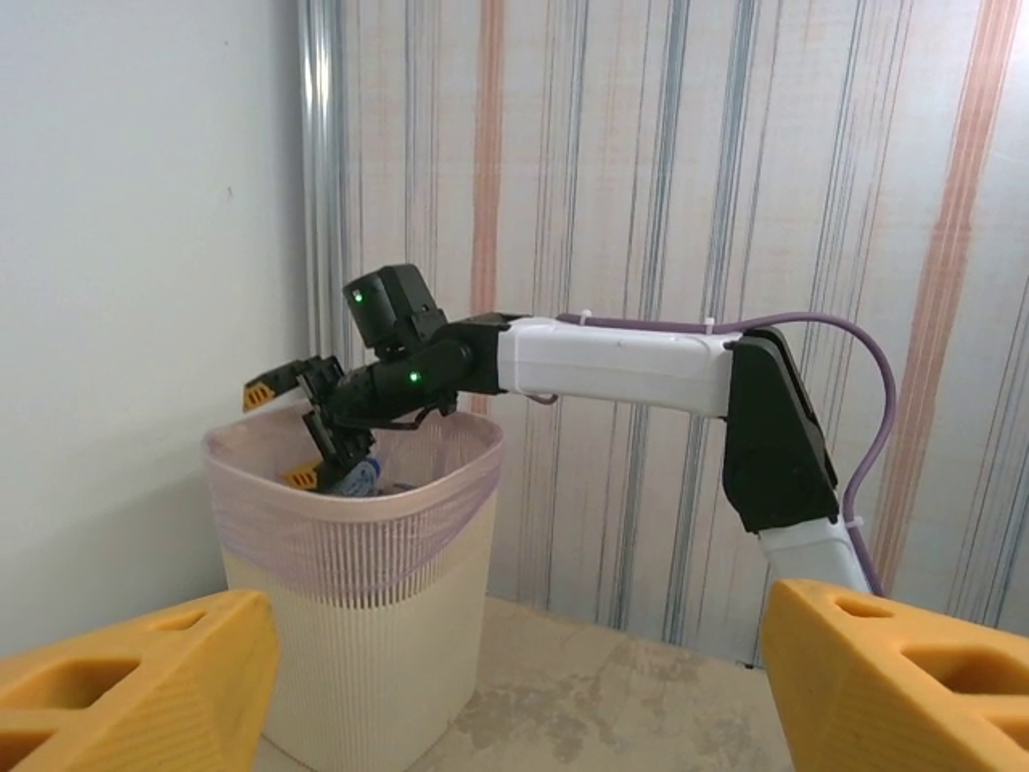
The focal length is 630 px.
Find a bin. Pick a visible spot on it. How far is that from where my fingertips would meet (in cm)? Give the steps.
Where the fingertips would meet: pixel (513, 610), depth ~ 9.4 cm
Bin: pixel (373, 583), depth ~ 49.5 cm
Ahead = object depth - fingertip depth = 49.5 - 9.4 = 40.1 cm
Right of the fingertips ~ -10.7 cm
Down from the fingertips ~ 12.5 cm
Straight-line distance = sqrt(ahead**2 + right**2 + down**2) = sqrt(40.1**2 + (-10.7)**2 + 12.5**2) = 43.3 cm
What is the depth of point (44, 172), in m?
0.618
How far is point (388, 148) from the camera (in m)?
0.855
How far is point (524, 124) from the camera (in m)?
0.775
